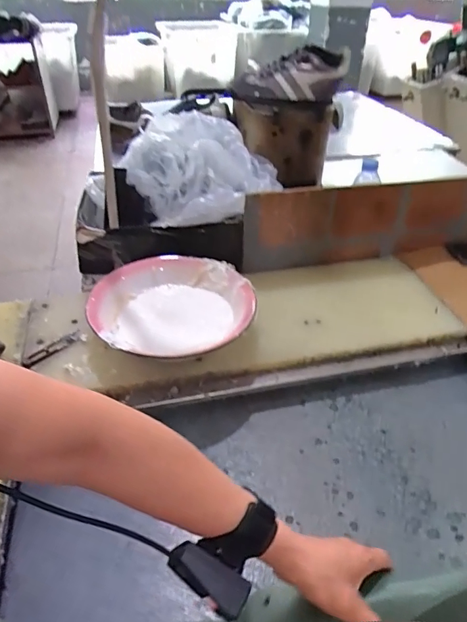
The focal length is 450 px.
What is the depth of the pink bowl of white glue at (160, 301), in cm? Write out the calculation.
Endpoints: (84, 309), (256, 309)
Physical span ≈ 27.9 cm
Span in the image = 256 − 84 = 172 px
Distance = focal length × physical span ÷ span in the image = 450 × 27.9 ÷ 172 = 73.0 cm
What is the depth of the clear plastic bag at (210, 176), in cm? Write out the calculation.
Endpoints: (153, 225), (265, 159)
Physical span ≈ 25.7 cm
Span in the image = √((265 − 153)² + (225 − 159)²) = 130 px
Distance = focal length × physical span ÷ span in the image = 450 × 25.7 ÷ 130 = 89.0 cm
